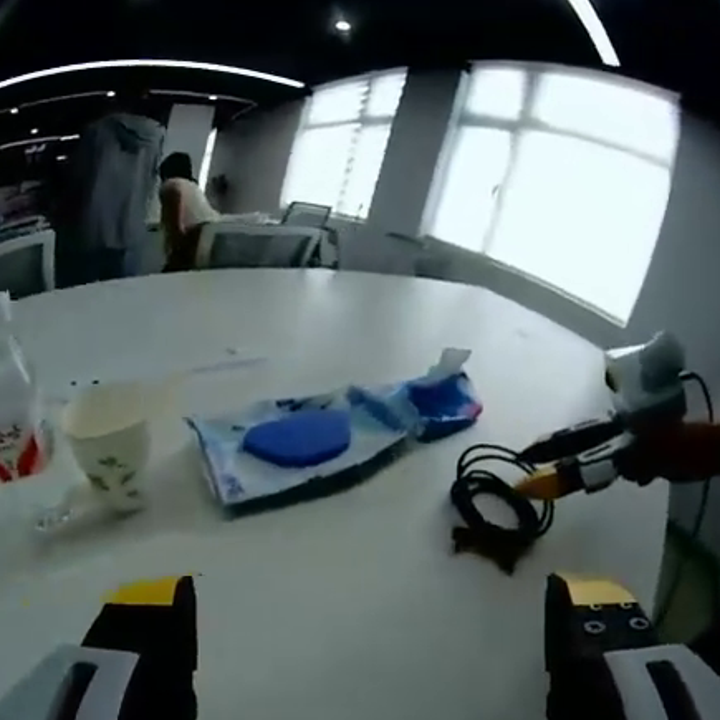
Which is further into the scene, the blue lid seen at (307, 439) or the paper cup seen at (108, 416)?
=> The blue lid.
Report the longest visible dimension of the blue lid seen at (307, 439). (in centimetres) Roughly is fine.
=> Around 10 cm.
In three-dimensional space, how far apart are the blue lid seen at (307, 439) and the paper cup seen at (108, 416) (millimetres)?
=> Around 179 mm.
